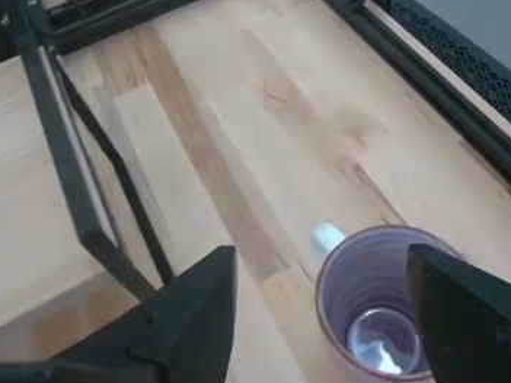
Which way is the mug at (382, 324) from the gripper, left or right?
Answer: Right.
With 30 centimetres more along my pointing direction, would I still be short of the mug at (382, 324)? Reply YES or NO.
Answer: NO.
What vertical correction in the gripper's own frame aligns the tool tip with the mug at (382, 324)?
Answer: Down by 15.8 centimetres.
